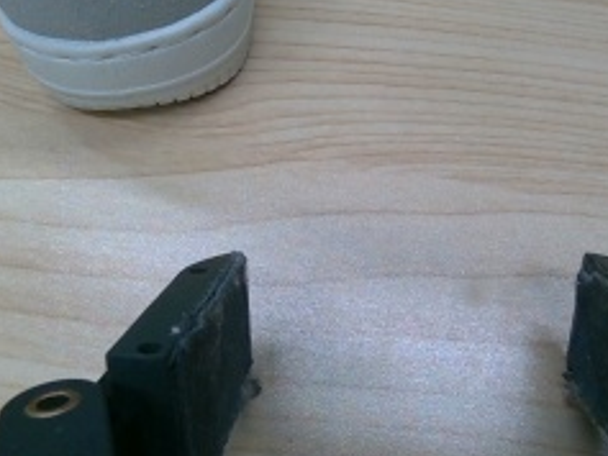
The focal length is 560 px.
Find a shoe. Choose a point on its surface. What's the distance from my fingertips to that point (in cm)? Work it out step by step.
Where the fingertips would meet: at (410, 306), depth ≈ 11.2 cm
Shoe: at (129, 34), depth ≈ 11.9 cm
Forward = object depth − fingertip depth = 11.9 − 11.2 = 0.7 cm
Right of the fingertips ≈ -6.0 cm
Down from the fingertips ≈ -5.8 cm
Straight-line distance = √(forward² + right² + down²) = √(0.7² + (-6.0)² + (-5.8)²) = 8.4 cm
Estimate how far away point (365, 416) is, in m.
0.104
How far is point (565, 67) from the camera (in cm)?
14.8
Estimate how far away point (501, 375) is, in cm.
10.7
